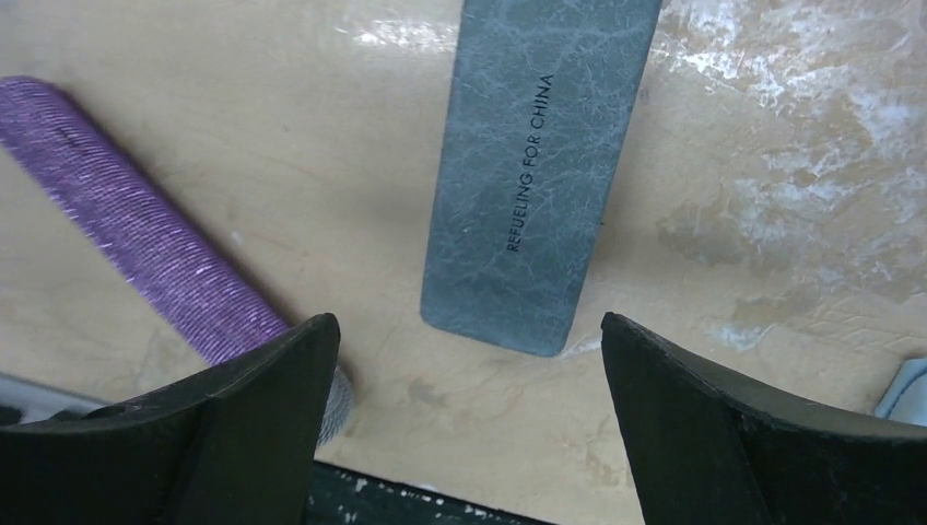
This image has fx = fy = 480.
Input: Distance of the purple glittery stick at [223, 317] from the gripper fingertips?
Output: Roughly 15.0 cm
